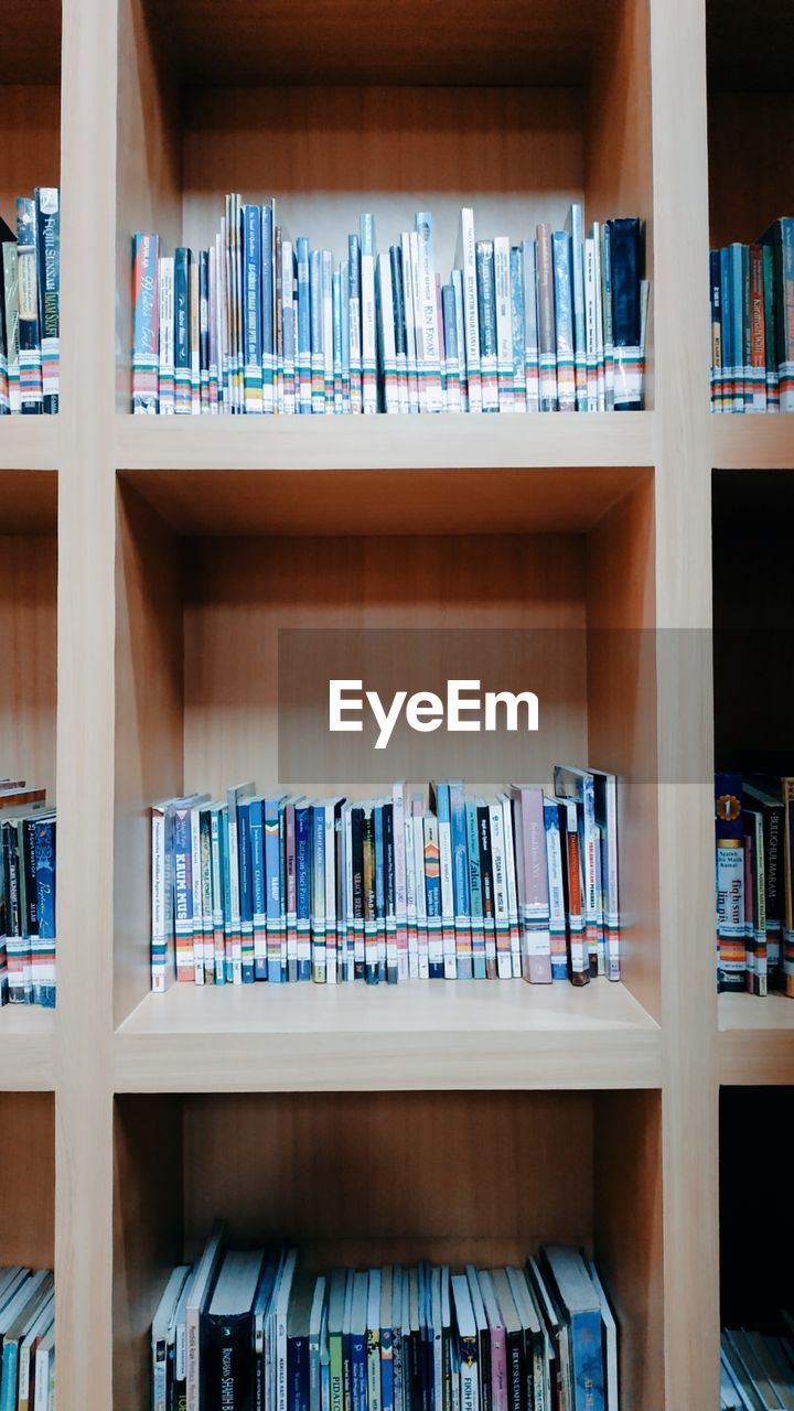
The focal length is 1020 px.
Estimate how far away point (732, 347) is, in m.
1.10
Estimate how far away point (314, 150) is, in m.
1.33
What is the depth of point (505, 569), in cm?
133.3
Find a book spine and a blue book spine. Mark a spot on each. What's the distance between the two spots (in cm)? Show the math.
Book spine: at (50, 291), depth: about 107.5 cm
Blue book spine: at (267, 313), depth: about 110.3 cm
Difference across the image: about 22.6 cm
Depth difference = 110.3 - 107.5 = 2.8 cm
Total distance = sqrt(difference across the image^2 + depth difference^2) = sqrt(22.6^2 + 2.8^2) = 22.8 cm
